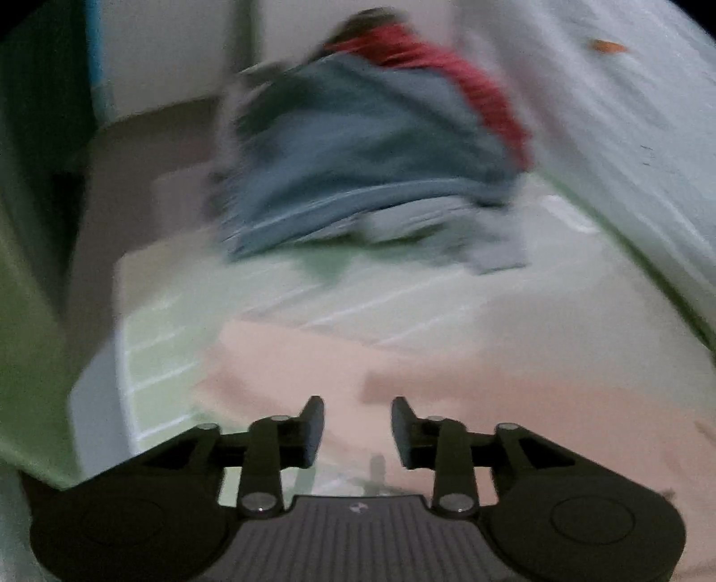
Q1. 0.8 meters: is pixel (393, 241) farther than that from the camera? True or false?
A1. false

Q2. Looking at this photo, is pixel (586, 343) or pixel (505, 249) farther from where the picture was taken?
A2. Between pixel (586, 343) and pixel (505, 249), the greater distance from the camera belongs to pixel (505, 249).

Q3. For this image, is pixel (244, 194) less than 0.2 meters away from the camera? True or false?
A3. false

